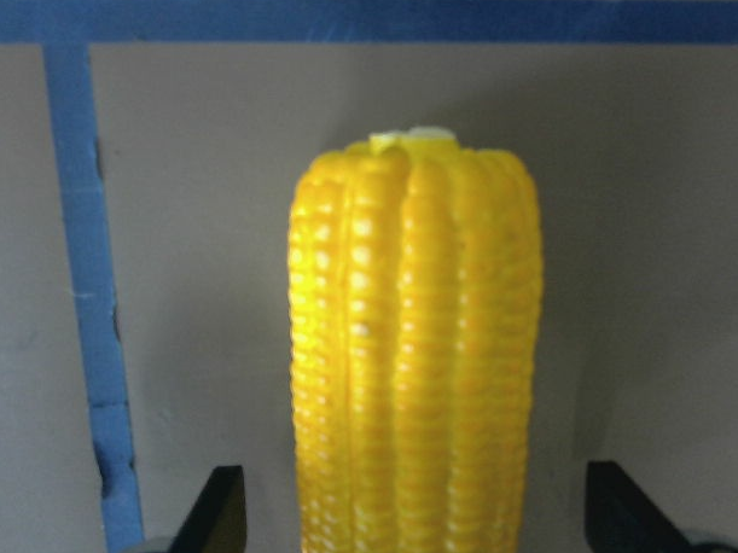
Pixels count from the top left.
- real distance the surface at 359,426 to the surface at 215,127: 7 cm
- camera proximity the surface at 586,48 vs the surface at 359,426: The surface at 359,426
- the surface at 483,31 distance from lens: 13 cm
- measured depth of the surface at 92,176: 13 cm
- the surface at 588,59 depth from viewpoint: 13 cm
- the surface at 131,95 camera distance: 12 cm
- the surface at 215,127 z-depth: 13 cm
